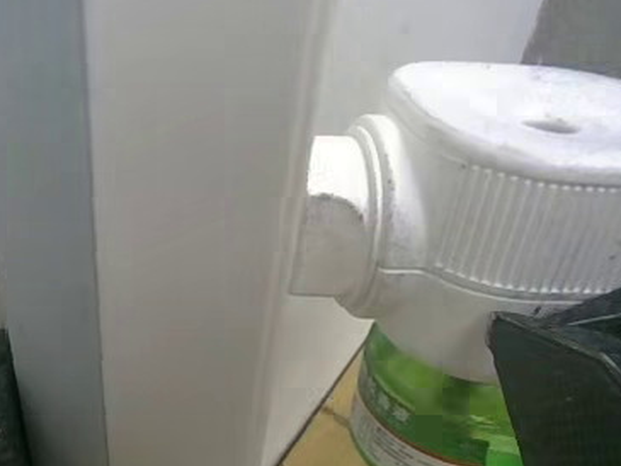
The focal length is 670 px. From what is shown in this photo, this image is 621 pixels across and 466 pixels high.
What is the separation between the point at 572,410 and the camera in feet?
0.267

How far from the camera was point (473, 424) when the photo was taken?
128 millimetres

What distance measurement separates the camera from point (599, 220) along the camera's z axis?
10.3cm

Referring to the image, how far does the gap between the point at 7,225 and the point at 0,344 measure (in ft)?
0.070

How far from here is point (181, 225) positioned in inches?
2.45

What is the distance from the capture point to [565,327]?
0.093 metres

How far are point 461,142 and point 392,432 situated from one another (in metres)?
0.067

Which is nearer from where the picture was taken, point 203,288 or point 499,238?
point 203,288

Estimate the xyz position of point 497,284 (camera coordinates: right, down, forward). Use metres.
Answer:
(0.028, 0.008, 0.105)

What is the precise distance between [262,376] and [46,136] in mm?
34

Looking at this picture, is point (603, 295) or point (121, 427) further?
point (603, 295)

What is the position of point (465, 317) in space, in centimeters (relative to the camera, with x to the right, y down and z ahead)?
(2.4, 1.3, 10.9)

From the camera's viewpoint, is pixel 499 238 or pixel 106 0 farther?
pixel 499 238

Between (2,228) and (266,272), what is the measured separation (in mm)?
27

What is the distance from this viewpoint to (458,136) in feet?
0.332

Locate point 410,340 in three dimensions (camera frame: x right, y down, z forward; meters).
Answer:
(0.017, 0.018, 0.117)

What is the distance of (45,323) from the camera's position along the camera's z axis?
0.067 m

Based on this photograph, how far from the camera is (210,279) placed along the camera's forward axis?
0.066 metres

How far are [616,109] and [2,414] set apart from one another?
0.111 m

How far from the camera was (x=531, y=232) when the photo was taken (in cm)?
10.2

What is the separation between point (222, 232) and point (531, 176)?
0.175 ft
